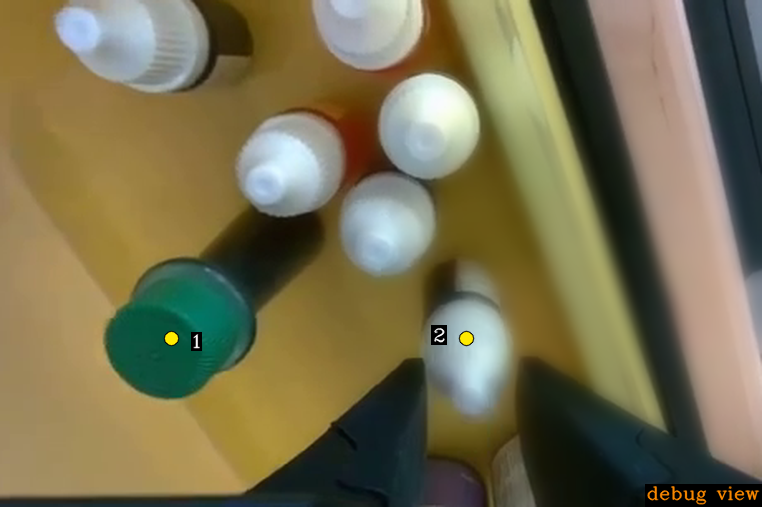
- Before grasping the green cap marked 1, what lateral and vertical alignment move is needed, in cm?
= 4.7 left and 2.4 up
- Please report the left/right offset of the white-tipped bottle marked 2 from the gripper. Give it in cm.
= 0.4 left
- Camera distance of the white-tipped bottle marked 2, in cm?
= 10.4
